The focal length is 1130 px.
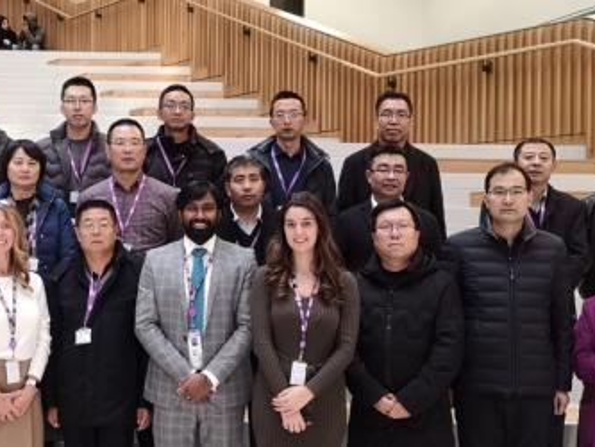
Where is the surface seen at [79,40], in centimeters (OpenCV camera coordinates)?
(-277, -234, 1418)

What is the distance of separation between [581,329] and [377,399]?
801 mm

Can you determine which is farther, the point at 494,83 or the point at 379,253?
the point at 494,83

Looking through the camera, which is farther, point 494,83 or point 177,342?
point 494,83

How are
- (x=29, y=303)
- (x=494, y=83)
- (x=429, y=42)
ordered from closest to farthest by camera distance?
(x=29, y=303) → (x=494, y=83) → (x=429, y=42)

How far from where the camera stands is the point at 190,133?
504cm

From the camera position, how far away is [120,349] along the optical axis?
3.81 metres

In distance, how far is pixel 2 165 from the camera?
14.1ft

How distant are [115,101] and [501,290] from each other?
20.5 ft

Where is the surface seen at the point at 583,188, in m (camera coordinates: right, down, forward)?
(1.83, -0.23, 7.56)

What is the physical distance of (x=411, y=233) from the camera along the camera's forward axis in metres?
3.81

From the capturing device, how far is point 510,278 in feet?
13.1

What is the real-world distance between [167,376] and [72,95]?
1.61 meters

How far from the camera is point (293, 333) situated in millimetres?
3729

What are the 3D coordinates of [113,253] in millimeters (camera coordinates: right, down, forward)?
(-642, 103, 3900)

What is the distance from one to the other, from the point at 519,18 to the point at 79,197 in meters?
9.64

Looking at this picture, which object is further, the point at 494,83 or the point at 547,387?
the point at 494,83

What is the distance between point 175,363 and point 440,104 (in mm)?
6669

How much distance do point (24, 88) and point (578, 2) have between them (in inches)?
237

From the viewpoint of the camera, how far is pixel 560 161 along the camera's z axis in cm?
827

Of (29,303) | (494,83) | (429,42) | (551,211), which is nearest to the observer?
(29,303)

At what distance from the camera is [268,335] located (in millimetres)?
3717

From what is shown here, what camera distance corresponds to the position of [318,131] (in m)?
10.2
